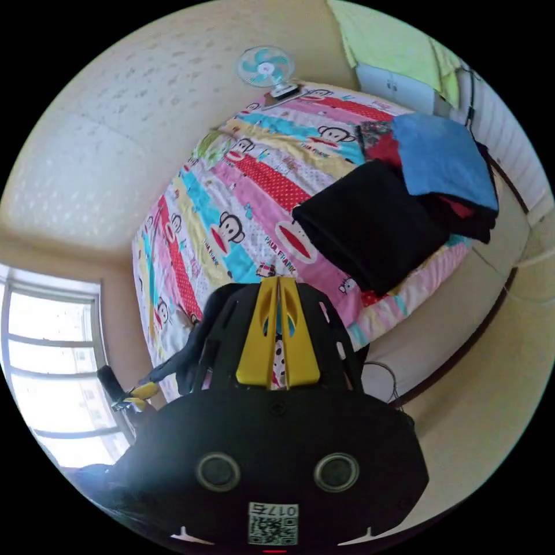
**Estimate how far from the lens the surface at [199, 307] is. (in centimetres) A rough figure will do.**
~59cm

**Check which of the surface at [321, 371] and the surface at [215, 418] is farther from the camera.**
The surface at [321, 371]

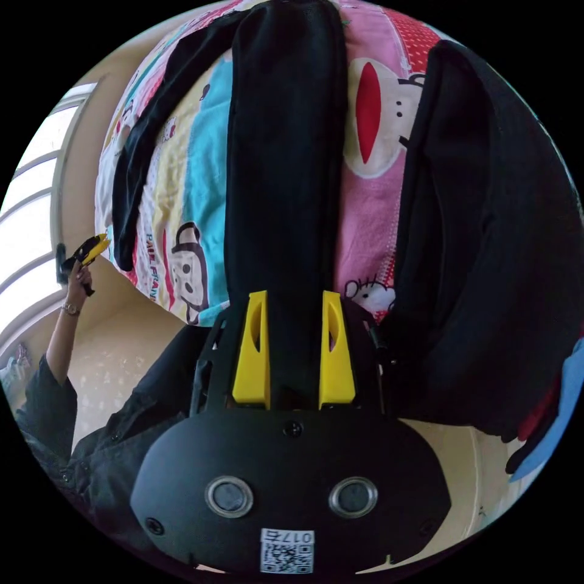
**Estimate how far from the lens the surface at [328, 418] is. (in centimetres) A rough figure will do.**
~5cm

